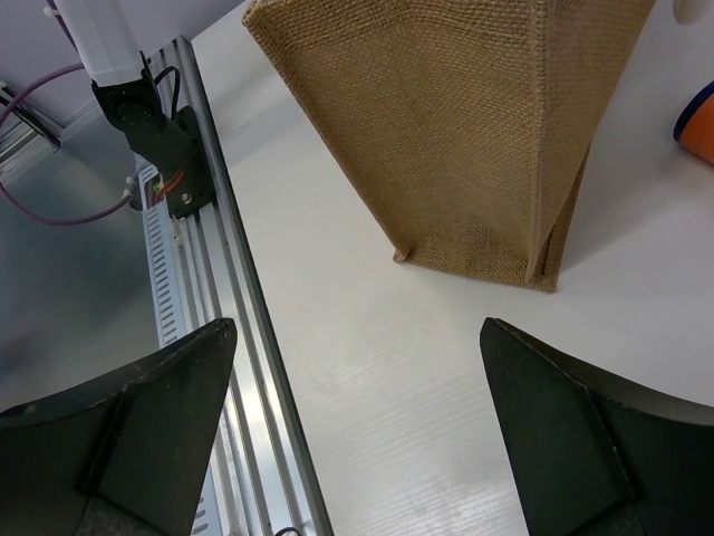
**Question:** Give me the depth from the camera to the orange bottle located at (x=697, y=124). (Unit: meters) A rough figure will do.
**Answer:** 0.32 meters.

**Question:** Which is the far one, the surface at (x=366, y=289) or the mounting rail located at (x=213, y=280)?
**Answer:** The mounting rail located at (x=213, y=280).

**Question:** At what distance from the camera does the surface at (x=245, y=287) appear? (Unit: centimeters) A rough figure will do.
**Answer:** 49 centimeters.

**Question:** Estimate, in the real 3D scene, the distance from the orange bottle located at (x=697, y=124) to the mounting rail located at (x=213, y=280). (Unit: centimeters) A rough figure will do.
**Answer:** 48 centimeters.

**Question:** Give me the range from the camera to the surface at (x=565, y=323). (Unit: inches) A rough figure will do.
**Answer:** 14 inches.

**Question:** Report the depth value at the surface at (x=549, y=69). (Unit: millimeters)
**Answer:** 167 millimeters.

